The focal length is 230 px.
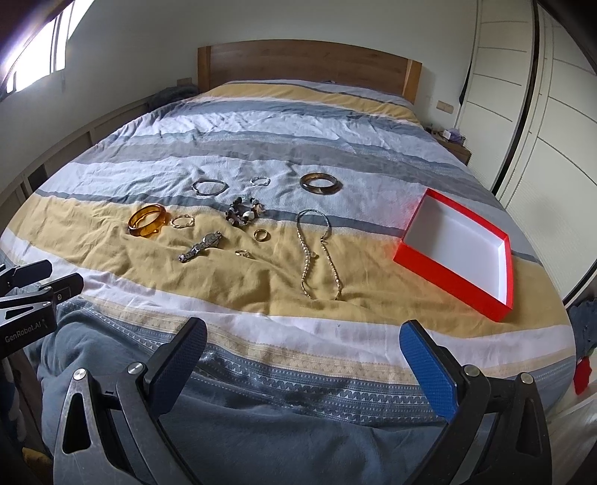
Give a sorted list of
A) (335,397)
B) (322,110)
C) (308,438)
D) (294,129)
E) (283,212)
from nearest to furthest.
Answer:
1. (308,438)
2. (335,397)
3. (283,212)
4. (294,129)
5. (322,110)

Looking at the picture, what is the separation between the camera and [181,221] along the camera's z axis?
330 mm

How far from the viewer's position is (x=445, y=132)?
147.6 cm

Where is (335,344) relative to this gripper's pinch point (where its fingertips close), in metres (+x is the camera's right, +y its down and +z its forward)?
(0.031, 0.053, 0.087)

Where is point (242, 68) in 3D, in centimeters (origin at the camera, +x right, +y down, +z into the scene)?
(-50.5, -152.0, 138.1)

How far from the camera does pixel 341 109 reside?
1.10 meters

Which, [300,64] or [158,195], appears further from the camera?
[300,64]

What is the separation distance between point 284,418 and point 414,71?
212.6cm

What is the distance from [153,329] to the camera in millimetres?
191

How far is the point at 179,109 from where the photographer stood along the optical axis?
3.479 ft

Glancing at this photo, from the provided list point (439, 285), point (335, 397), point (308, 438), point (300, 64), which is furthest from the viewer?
point (300, 64)

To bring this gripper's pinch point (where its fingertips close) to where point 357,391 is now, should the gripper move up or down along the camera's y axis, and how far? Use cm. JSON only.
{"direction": "down", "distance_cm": 8.8}

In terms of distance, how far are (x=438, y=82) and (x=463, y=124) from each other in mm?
436

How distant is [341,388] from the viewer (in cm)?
18.2

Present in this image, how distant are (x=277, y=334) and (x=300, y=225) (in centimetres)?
18.4

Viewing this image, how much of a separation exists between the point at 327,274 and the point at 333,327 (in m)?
0.08

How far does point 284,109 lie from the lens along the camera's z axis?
0.95m

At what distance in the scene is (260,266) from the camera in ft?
0.92

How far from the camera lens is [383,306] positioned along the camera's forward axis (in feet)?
0.85

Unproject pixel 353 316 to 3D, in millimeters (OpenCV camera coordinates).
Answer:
(55, 69, 243)

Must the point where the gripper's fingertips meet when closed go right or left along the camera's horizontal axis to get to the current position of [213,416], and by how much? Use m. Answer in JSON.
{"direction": "left", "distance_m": 0.075}

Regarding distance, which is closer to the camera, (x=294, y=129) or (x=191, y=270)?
(x=191, y=270)

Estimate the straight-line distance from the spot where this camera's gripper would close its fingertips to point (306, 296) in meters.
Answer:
0.14

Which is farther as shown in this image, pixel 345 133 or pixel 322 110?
pixel 322 110

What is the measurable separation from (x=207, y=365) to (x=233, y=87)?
1688mm

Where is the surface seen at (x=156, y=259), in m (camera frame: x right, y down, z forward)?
(-0.201, 0.007, 0.268)

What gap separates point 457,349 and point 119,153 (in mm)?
1008
